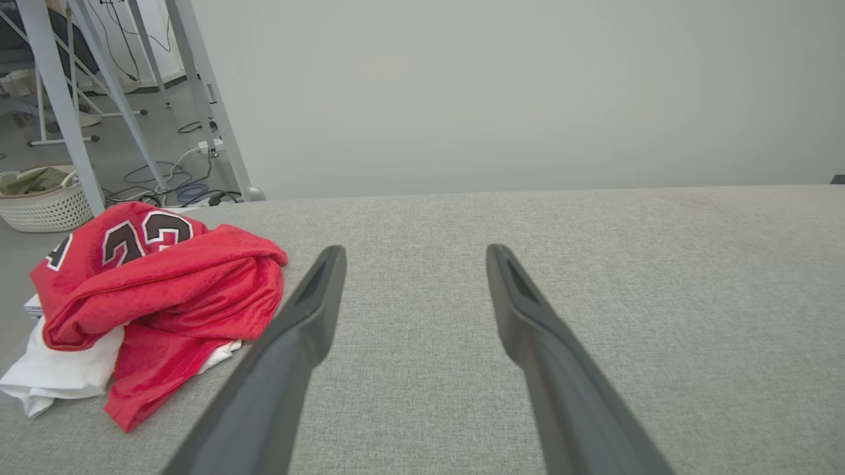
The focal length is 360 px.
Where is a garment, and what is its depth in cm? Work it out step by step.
Position in the image: (164, 276)
Endpoints: (75, 350), (241, 229)
Apparent size = sqrt((241 - 75)**2 + (350 - 229)**2) = 205 px
Physical size ~ 15.2 cm
Distance = focal length * physical size / apparent size = 360 * 15.2 / 205 = 26.7 cm
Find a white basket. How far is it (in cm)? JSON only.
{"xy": [50, 210], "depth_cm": 105.0}
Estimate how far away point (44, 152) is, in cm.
171.6
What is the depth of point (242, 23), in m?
0.57
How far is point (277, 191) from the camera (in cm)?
75.8
